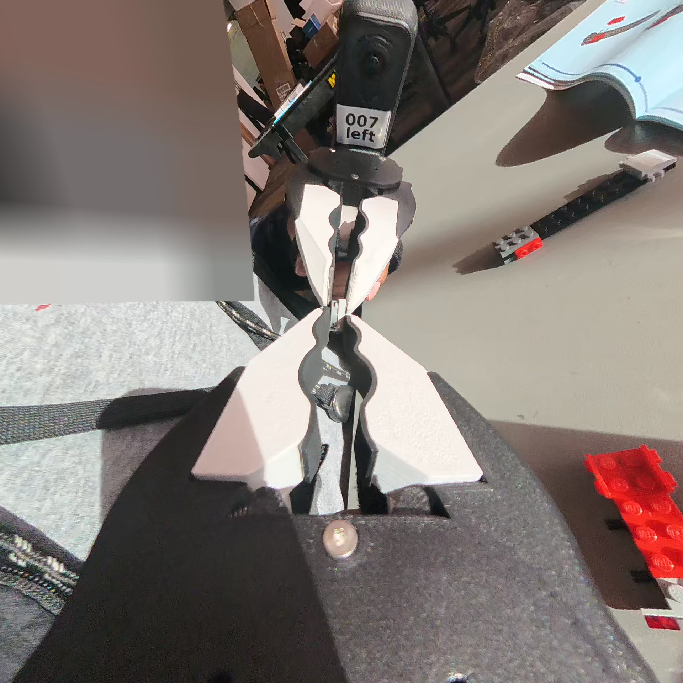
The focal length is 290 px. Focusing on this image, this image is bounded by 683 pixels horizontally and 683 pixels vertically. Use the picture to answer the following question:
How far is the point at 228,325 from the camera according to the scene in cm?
19.0

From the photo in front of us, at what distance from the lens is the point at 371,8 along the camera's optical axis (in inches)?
6.17

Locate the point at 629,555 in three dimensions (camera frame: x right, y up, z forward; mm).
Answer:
(111, -82, 110)

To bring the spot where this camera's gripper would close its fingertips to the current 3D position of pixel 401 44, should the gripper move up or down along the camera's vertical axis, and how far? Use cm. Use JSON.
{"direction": "up", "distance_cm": 15.8}

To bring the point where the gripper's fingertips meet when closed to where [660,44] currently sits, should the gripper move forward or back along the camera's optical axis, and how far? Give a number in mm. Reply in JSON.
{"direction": "forward", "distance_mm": 27}

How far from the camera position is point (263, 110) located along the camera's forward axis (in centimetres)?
236.9

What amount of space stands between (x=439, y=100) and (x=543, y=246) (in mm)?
1649

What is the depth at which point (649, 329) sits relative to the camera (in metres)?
0.138

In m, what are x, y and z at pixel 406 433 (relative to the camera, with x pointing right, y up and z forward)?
(0.017, -0.024, 0.075)

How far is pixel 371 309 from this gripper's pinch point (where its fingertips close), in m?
0.137

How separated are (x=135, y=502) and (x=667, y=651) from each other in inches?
6.70

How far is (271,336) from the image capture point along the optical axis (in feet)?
0.705

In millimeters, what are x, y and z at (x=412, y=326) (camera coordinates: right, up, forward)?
(59, 13, 239)

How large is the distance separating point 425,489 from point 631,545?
115 mm

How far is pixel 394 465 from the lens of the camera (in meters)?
0.068

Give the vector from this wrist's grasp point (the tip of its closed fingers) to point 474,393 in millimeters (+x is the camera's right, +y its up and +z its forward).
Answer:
(84, -47, 26)

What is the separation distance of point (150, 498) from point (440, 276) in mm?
239

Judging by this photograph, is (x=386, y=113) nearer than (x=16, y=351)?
No

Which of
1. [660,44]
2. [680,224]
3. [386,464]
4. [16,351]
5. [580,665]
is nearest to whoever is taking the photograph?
[580,665]

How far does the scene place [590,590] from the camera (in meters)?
0.048

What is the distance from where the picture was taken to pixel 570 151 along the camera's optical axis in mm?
219

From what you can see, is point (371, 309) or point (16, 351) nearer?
point (16, 351)

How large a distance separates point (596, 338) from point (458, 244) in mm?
132

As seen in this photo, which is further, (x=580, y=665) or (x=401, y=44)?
(x=401, y=44)

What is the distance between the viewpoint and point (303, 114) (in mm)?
1499

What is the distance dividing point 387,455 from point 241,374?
2.05 inches

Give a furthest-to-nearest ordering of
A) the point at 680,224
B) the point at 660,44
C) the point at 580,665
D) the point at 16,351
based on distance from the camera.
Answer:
the point at 660,44 > the point at 680,224 > the point at 16,351 > the point at 580,665
